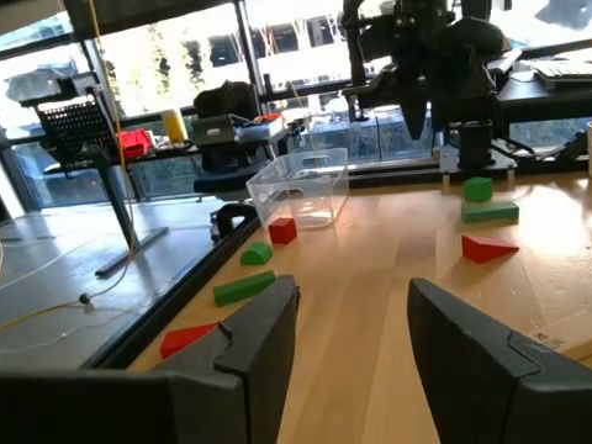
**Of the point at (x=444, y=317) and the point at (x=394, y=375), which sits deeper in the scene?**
the point at (x=394, y=375)

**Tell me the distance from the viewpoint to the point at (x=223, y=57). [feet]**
approx. 10.4 feet

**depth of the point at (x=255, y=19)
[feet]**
approx. 9.6 feet

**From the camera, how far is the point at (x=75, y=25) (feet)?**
approx. 9.8 feet

